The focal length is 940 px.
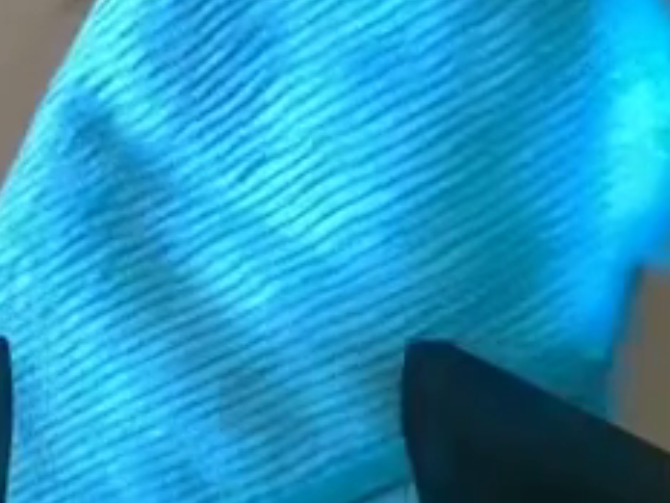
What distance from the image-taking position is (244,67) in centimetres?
11.5

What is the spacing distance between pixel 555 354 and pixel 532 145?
2.6 cm

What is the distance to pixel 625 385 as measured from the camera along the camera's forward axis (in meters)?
0.17

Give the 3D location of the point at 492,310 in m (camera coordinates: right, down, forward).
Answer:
(0.018, 0.007, 0.121)

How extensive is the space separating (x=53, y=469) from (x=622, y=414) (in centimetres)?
9.6

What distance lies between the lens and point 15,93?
0.13 m

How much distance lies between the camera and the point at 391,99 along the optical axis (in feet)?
0.38

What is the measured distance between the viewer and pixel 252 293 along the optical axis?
0.390 feet

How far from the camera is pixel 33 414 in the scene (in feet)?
0.39

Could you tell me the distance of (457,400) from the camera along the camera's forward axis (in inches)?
3.78

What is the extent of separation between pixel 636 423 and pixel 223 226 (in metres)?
0.09

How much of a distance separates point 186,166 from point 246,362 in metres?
0.03

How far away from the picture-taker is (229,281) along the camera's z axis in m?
0.12

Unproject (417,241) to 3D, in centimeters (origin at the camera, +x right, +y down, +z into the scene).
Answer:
(0.9, -0.1, 11.8)

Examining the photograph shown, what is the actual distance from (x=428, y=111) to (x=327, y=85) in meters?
0.01

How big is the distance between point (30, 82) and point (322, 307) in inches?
2.20

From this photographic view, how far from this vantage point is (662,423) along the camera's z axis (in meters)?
0.17

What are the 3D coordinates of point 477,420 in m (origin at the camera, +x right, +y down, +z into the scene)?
(0.013, 0.016, 0.092)
